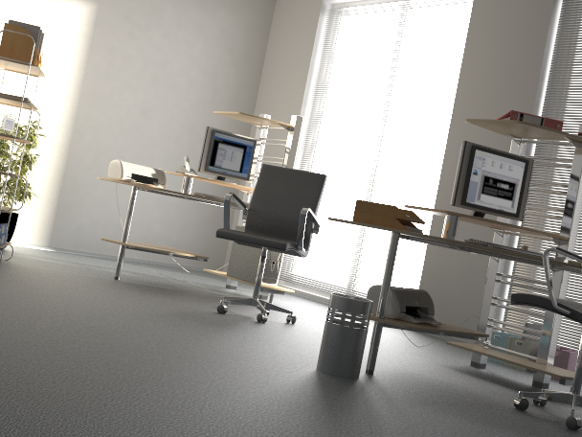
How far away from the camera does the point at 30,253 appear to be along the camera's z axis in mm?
7209

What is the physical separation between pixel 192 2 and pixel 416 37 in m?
2.35

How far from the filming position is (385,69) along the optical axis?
788 centimetres

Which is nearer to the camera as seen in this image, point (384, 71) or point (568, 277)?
point (568, 277)

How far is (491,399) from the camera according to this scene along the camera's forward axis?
13.7ft

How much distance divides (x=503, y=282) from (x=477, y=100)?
1999mm

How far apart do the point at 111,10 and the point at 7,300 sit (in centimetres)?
431

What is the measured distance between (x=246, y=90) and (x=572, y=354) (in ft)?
15.7

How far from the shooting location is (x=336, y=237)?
786 centimetres

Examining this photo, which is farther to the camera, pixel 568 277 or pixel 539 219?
pixel 539 219

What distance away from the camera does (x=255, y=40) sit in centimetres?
901

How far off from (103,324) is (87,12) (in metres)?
4.47

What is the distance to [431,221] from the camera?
23.5 ft

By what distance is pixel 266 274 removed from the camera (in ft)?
22.3

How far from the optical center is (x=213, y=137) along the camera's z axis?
6940 mm

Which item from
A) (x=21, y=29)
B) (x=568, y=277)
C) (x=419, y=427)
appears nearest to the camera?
(x=419, y=427)

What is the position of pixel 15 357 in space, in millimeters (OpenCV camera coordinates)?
(-982, 497, 3080)

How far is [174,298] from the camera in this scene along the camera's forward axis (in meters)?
5.92

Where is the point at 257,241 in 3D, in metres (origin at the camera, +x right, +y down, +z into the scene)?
(-0.22, 0.15, 5.43)

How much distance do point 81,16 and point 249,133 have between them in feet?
7.09

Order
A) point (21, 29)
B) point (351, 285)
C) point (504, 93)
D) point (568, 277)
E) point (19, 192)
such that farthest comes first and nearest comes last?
point (351, 285), point (19, 192), point (504, 93), point (21, 29), point (568, 277)

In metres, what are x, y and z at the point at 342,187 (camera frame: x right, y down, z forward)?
(0.48, -0.29, 7.91)

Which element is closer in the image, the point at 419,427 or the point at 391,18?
the point at 419,427
